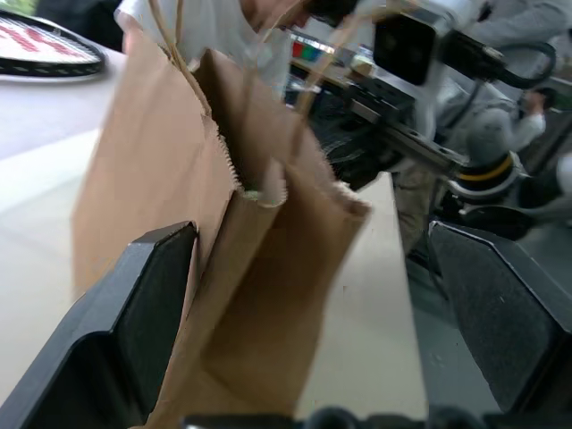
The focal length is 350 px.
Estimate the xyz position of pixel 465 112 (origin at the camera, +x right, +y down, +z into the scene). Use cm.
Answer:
(17.7, -10.5, 34.4)

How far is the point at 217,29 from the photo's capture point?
32.14 inches

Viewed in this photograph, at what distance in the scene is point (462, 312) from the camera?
0.286 ft

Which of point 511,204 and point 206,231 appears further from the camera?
point 511,204

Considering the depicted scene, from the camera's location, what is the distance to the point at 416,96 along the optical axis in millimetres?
238

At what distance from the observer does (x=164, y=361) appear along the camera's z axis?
0.08 metres

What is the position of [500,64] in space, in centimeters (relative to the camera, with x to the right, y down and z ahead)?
(12.8, -9.2, 20.8)

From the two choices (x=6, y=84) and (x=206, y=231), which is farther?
(x=6, y=84)

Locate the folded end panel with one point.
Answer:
(267, 269)

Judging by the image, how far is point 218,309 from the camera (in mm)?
101

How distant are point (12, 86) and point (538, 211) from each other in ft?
1.87

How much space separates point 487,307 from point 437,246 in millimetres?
26

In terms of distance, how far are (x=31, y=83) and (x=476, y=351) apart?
1.677 ft

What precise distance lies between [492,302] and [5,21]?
2.290 feet

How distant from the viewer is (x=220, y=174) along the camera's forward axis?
89 millimetres

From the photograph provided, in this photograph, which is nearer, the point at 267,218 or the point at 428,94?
the point at 267,218

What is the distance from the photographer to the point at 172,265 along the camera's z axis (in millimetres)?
81

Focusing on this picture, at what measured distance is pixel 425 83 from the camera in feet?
0.74
